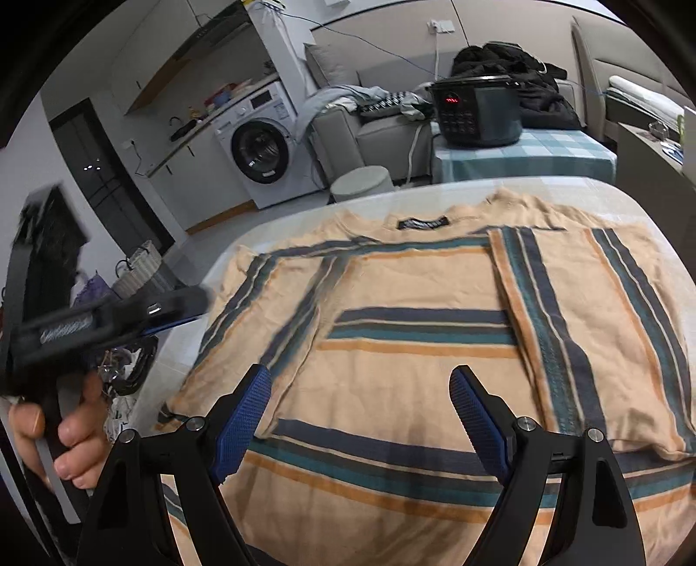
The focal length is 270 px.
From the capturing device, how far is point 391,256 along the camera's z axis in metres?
0.279

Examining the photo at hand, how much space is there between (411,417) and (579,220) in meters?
0.279

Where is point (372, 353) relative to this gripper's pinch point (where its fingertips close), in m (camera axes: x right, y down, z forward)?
(0.009, 0.007, 0.079)

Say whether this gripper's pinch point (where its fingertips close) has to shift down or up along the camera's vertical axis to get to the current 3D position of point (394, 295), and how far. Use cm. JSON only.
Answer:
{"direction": "up", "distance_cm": 3.9}

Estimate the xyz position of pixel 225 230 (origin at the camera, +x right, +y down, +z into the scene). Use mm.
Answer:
(-1244, -631, 2193)

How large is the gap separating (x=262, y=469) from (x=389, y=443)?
102 millimetres

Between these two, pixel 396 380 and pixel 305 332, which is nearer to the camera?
pixel 396 380

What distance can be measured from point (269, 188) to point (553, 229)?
210.9 cm

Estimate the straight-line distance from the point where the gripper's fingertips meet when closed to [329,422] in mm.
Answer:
76

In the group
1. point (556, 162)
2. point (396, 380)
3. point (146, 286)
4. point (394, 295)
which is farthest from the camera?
point (146, 286)

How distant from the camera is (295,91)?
1382mm

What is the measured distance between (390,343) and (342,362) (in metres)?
0.042

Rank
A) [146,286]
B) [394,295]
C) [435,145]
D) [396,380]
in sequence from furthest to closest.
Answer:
1. [146,286]
2. [435,145]
3. [394,295]
4. [396,380]

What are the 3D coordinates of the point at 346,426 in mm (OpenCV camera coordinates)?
(-9, 91, 172)

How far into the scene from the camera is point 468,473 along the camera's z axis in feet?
0.407

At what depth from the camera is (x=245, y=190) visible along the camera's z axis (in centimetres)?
210.8

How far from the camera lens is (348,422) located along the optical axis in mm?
174

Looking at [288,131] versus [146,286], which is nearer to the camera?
[146,286]

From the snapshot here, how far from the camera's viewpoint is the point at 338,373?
20.5 cm

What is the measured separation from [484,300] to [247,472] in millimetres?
239

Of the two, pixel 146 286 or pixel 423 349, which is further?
pixel 146 286

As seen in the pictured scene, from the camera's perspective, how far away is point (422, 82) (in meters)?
1.475

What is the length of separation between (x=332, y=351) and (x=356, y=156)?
1501 mm

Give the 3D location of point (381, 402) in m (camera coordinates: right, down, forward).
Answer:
(0.016, 0.074, 0.177)

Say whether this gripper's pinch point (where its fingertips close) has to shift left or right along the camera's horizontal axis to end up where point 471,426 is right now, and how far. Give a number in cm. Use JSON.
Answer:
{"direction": "right", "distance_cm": 4.2}

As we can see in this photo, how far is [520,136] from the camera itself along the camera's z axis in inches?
25.24

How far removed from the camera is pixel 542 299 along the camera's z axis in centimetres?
17.5
